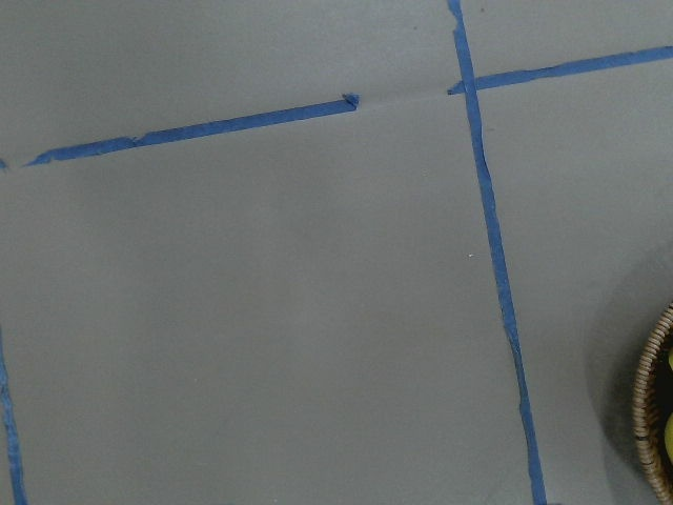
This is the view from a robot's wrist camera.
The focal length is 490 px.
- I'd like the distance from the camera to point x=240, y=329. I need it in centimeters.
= 37.7
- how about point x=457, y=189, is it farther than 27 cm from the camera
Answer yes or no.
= yes
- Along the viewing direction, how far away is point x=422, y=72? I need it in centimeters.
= 38.2
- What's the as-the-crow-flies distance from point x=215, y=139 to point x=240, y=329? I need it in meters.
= 0.150
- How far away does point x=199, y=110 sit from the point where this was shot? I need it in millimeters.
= 381
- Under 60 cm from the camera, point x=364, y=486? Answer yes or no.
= yes
